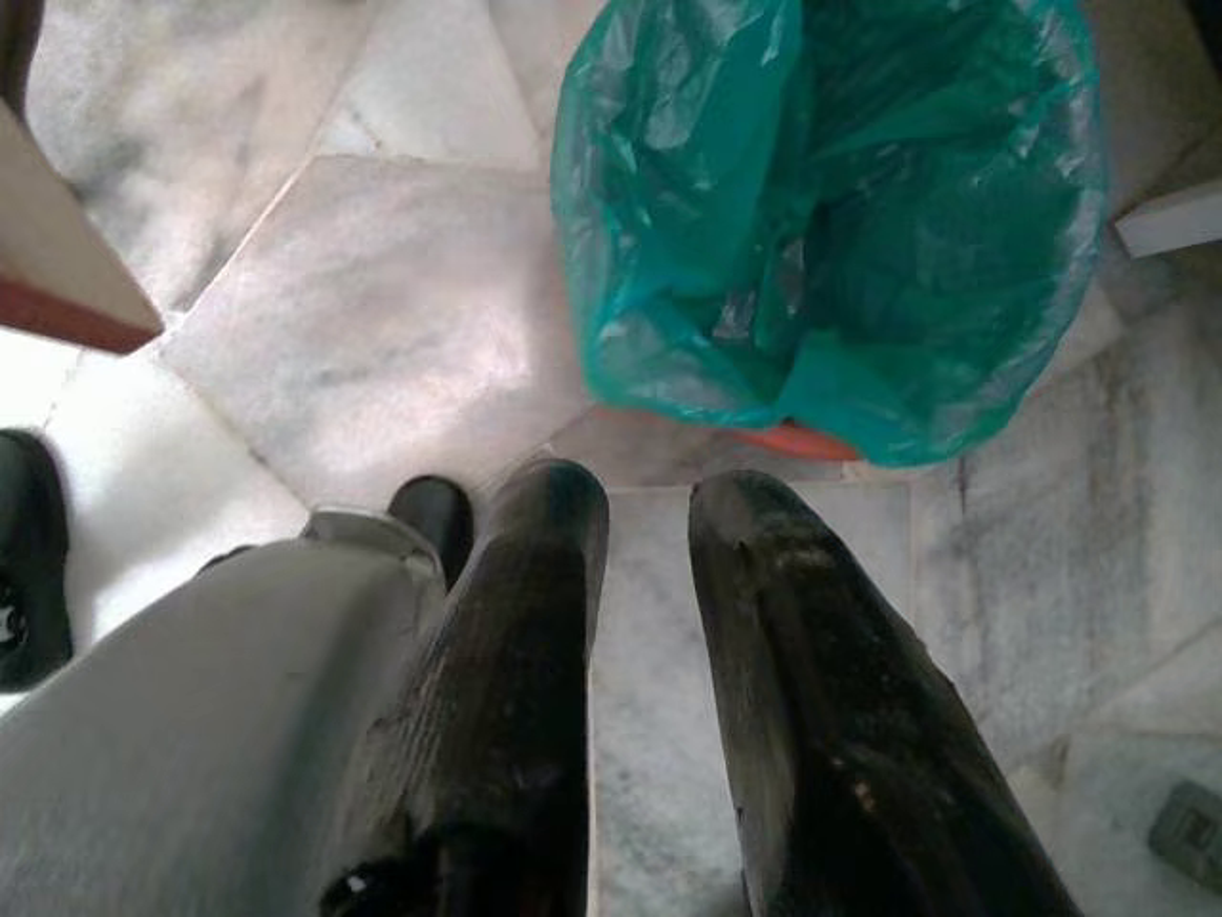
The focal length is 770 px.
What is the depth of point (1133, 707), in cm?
70.7
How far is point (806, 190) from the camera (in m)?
0.504
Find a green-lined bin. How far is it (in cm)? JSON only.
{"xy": [841, 211], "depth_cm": 53.2}
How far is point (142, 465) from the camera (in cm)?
59.0
